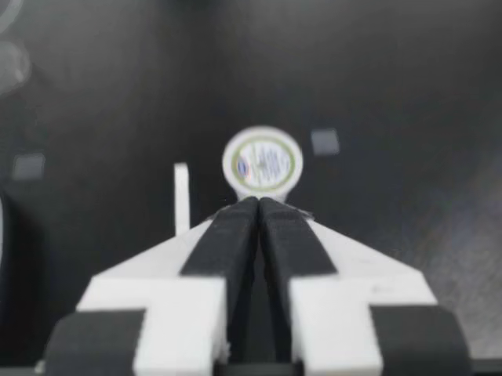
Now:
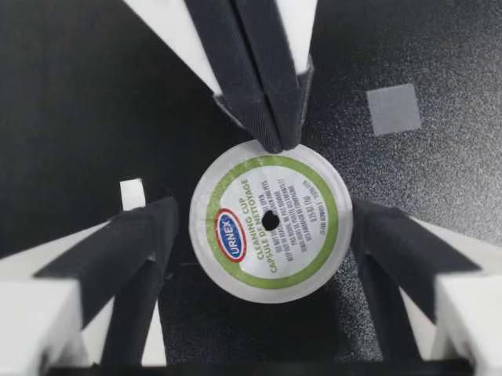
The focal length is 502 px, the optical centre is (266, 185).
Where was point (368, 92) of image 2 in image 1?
[312, 131]
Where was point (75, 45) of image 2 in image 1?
[159, 103]
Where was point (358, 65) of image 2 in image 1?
[307, 120]
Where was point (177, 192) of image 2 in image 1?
[206, 173]
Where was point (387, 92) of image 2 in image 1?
[322, 133]
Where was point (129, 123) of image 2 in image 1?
[183, 139]
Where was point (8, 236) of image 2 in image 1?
[108, 190]
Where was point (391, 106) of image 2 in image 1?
[324, 140]
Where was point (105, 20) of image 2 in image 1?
[176, 93]
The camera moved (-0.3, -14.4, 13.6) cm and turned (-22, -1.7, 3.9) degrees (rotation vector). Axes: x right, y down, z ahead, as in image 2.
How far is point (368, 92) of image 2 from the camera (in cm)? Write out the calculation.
In image 1: (312, 131)
Lens distortion: small
With the camera's turn undone = (312, 131) rotated by (22, 1.7, -3.9) degrees = (323, -88)
Parallax in y = -88 - 92 = -180 px
Pixels from centre = -88 - 185 = -273 px
Depth = (focal length * move down - pixels from centre * move ahead) / parallax = (502 * (-14.4) - (-273) * 13.6) / (-180) = (-7228.8 - (-3712.8)) / (-180) = -3516 / (-180) = 19.5 cm
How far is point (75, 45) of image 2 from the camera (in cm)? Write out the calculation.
In image 1: (159, 103)
Lens distortion: small
With the camera's turn undone = (159, 103) rotated by (22, 1.7, -3.9) degrees = (146, -110)
Parallax in y = -110 - 45 = -155 px
Pixels from centre = -110 - 185 = -295 px
Depth = (focal length * move down - pixels from centre * move ahead) / parallax = (502 * (-14.4) - (-295) * 13.6) / (-155) = (-7228.8 - (-4012)) / (-155) = -3216.8 / (-155) = 20.8 cm
